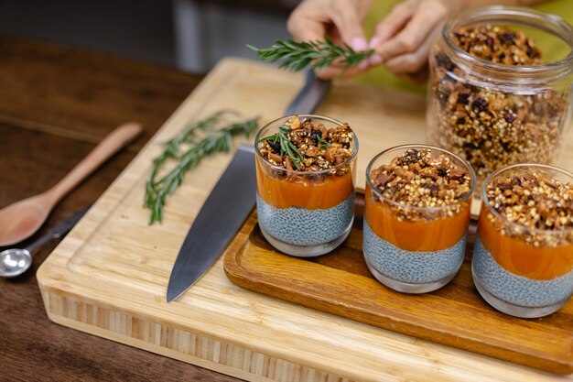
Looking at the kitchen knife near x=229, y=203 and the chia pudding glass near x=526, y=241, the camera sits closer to the chia pudding glass.
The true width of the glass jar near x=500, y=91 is 12 cm.
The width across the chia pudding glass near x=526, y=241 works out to 7 cm.
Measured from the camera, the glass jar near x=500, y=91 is 87 cm away.
